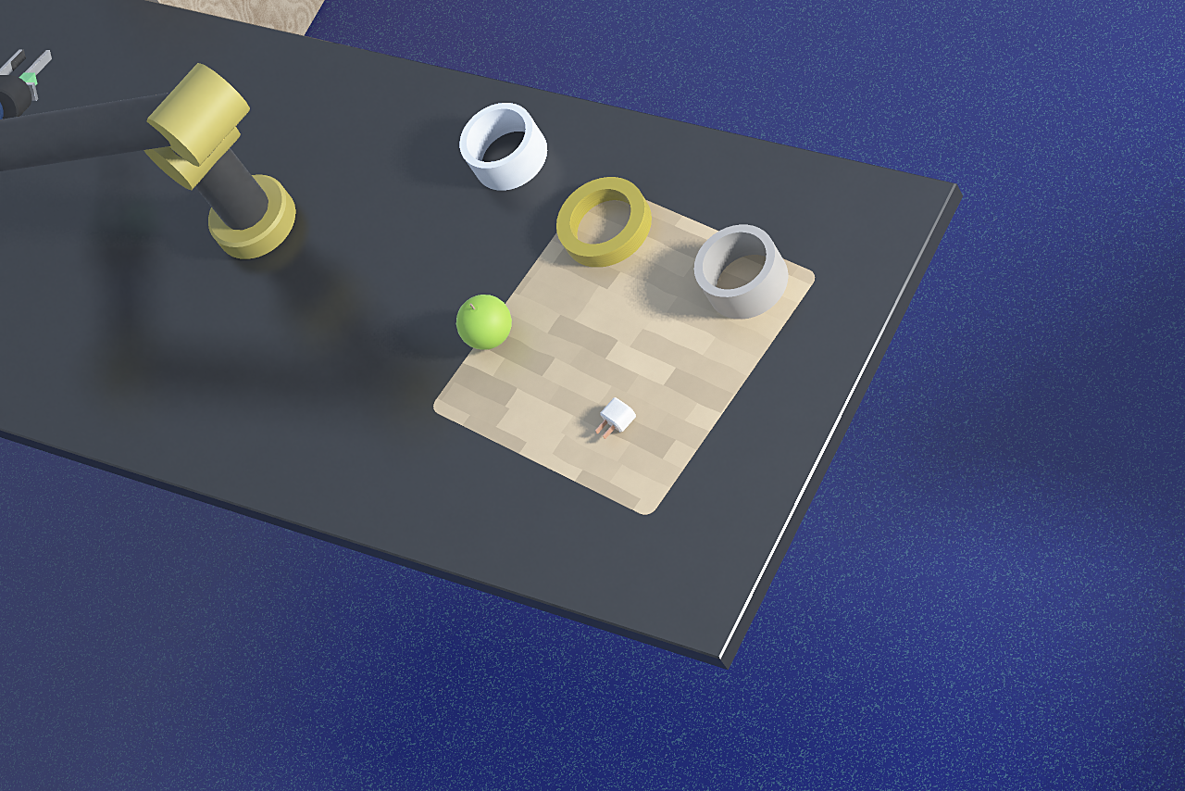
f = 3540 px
Subtracting the depth of the plug at (616, 417) from that of the spot at pixel (941, 50) gives 1.1 m.
Measured point to point, the plug at (616, 417) and the spot at pixel (843, 202) are 0.4 m apart.
From where the picture was taken, the spot at pixel (643, 210) is about 4.1 m away.
The segment joining the spot at pixel (643, 210) and the spot at pixel (487, 131) has a length of 0.3 m.
